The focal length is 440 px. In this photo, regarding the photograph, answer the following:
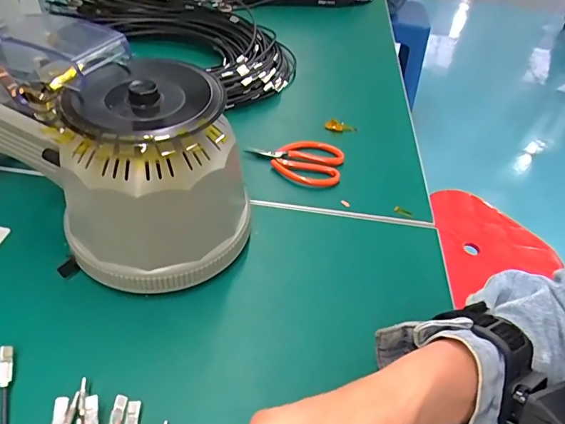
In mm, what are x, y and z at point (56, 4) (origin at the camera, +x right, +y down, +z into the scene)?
(-392, -359, 755)

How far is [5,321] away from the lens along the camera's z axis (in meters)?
0.346

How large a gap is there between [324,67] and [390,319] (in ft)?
2.543

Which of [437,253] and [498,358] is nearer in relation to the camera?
[498,358]

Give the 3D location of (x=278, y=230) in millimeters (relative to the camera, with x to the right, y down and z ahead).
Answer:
(-4, 19, 433)

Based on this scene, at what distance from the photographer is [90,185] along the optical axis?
304mm

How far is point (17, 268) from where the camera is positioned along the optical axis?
0.376 m

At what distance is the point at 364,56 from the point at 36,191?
778mm

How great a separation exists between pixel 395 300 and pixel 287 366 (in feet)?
0.445

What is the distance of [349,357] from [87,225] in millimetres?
237

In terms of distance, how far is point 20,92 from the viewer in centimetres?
39.5

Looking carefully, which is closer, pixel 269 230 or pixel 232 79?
pixel 269 230

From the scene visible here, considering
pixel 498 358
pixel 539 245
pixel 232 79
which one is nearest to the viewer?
pixel 498 358

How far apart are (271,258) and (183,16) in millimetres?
516

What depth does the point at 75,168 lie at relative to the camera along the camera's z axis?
30.8 centimetres

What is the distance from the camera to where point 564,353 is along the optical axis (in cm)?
30.2

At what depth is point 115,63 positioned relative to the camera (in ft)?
1.131

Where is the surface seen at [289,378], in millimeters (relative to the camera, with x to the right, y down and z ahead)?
(6, 128, 335)

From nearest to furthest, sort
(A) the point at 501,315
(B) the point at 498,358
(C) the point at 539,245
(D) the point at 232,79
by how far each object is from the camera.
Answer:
(B) the point at 498,358
(A) the point at 501,315
(D) the point at 232,79
(C) the point at 539,245

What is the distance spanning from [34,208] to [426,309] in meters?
0.385

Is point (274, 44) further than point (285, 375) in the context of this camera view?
Yes

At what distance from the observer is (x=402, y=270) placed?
17.10 inches

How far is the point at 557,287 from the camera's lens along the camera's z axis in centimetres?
32.9
